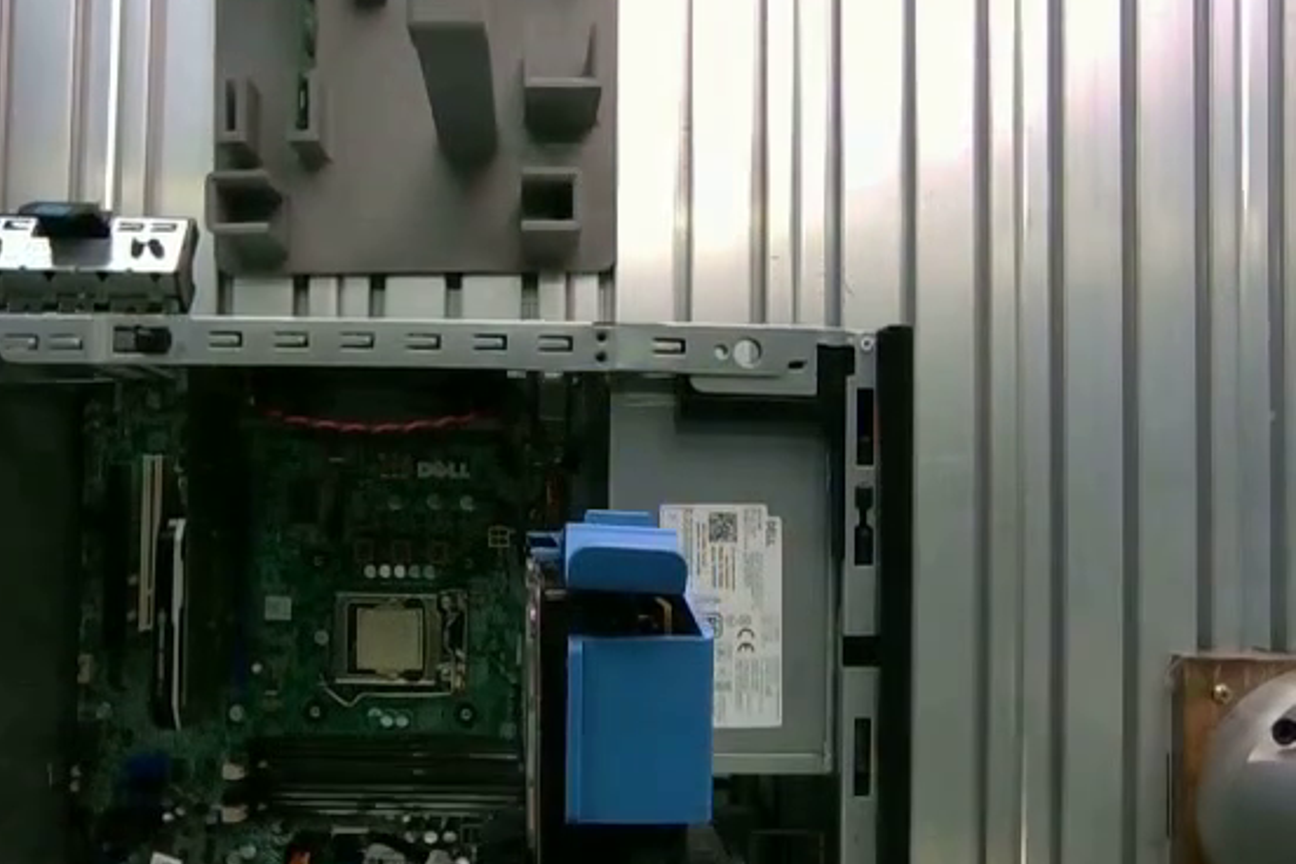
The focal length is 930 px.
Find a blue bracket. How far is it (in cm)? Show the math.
Location: (635, 642)
Edge pixels: (569, 678), (711, 659)
Size in the image = sqrt((711 - 569)**2 + (678 - 659)**2) = 143 px
Real size ~ 2.0 cm
Depth = focal length * real size / size in the image = 930 * 2.0 / 143 = 13.0 cm
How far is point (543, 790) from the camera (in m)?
0.132
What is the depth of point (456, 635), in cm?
45.9
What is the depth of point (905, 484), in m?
0.313
